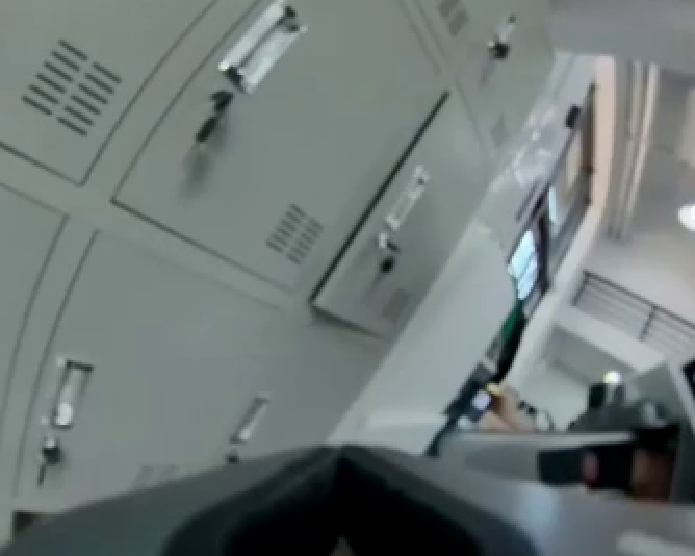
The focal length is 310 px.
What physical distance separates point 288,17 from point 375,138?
0.633ft

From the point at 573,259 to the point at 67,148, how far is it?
23.023 feet

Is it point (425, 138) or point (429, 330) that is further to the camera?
point (429, 330)

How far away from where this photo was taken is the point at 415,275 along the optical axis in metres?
0.62

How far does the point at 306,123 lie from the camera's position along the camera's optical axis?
346mm

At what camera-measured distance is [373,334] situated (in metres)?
0.61

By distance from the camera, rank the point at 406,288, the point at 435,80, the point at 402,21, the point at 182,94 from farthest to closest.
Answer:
the point at 406,288, the point at 435,80, the point at 402,21, the point at 182,94

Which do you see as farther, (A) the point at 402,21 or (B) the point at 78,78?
(A) the point at 402,21

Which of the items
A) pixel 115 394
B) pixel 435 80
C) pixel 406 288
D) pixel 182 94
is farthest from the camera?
pixel 406 288

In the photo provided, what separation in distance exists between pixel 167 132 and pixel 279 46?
14.8cm

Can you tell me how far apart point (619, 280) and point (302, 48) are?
7.71 metres

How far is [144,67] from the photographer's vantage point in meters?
0.22

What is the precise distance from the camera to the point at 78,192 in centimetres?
22.2

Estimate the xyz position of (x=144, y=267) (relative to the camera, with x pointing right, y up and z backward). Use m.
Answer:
(-0.210, 0.012, -0.290)

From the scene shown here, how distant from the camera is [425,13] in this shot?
0.38 meters

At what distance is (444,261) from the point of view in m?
0.68

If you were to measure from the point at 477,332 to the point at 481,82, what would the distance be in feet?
2.18

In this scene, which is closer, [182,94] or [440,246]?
[182,94]

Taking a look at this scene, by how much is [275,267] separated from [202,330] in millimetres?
122

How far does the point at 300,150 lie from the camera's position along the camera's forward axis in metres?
0.36

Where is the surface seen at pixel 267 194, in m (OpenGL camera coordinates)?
(-0.092, 0.097, -0.352)

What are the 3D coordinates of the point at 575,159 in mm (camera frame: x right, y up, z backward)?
(3542, 1868, -4165)

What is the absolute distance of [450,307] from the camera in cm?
70.4
